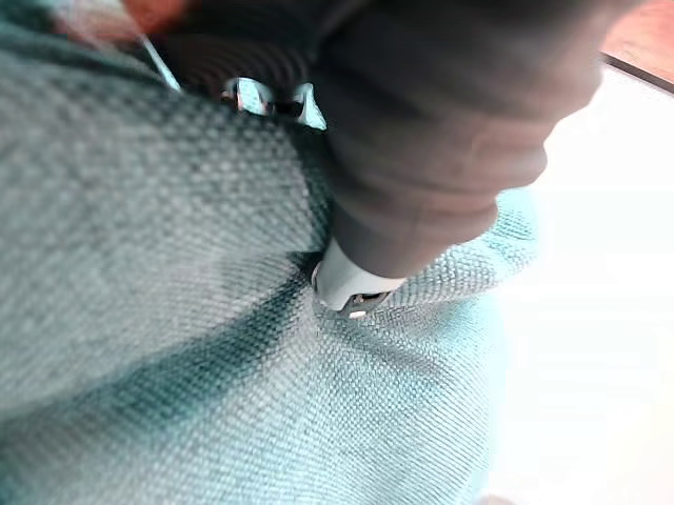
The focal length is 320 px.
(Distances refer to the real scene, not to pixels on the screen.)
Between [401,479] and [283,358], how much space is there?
0.218 ft

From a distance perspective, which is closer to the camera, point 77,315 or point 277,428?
point 77,315

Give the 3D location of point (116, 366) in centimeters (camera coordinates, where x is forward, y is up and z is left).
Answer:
(8.1, -2.7, 5.8)

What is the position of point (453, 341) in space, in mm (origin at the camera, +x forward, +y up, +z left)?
(121, -31, -41)

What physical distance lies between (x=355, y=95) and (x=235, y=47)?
3.0 cm

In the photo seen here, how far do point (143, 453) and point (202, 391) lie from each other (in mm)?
19

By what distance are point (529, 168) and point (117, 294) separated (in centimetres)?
9.3

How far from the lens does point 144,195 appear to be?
0.064 metres

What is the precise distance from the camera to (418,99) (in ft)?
0.186

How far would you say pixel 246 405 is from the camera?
0.311 feet

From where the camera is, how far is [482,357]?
0.419 feet

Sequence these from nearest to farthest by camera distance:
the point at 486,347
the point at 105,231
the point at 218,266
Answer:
the point at 105,231
the point at 218,266
the point at 486,347

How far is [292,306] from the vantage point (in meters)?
0.098

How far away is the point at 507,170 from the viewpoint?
6.5 centimetres

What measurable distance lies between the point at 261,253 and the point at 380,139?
44 mm

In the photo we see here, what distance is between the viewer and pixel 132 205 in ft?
0.211

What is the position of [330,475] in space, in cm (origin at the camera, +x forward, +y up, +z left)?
(10.9, -7.3, 0.5)

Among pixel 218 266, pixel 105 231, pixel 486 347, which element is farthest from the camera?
pixel 486 347

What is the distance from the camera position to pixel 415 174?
0.067 m

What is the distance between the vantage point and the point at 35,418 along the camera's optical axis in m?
0.074

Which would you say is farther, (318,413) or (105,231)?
(318,413)

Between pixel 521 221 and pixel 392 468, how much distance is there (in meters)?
0.099
